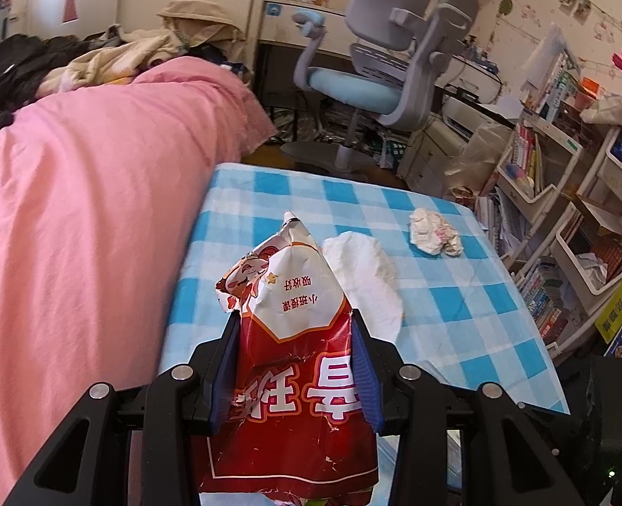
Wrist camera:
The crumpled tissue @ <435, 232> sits 40.3 cm from the camera.
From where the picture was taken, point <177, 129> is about 40.2 cm away.
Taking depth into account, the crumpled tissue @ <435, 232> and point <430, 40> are 49.2 cm apart.
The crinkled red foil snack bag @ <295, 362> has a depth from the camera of 10.3 cm.
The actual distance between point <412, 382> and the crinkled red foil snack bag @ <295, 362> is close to 4.6 cm.
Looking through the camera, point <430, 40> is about 50.2 cm away.
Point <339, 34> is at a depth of 94.5 cm.
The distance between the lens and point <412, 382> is 7.3 cm.
